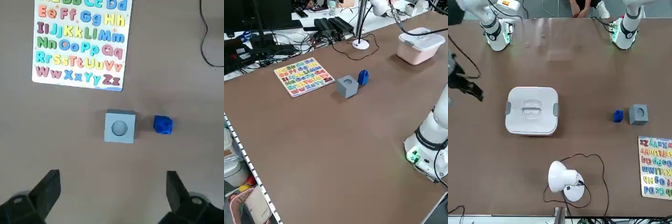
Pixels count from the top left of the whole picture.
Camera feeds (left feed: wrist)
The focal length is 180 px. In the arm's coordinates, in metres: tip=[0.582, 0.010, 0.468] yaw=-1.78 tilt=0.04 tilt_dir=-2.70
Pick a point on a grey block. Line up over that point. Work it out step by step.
Grey block: pixel (120, 126)
Going straight down, the gripper lands at: (120, 107)
Gap right in the picture ~ -0.002 m
Gap up in the picture ~ -0.048 m
Picture right, in the arm's axes = (cos(yaw), sin(yaw)) = (cos(-1.78), sin(-1.78)) = (-0.208, -0.978)
Picture up, in the arm's axes = (-sin(yaw), cos(yaw)) = (0.978, -0.208)
Move = gap right * picture right + gap up * picture up = -0.002 * (-0.208, -0.978) + (-0.048) * (0.978, -0.208) = (-0.047, 0.012) m
New position = tip + move = (0.582, 0.010) + (-0.047, 0.012) = (0.535, 0.022) m
Length of the move = sqrt((-0.047)**2 + 0.012**2) = 0.049 m
Already lined up (within 0.02 m)? 0.049 >= 0.02, so no
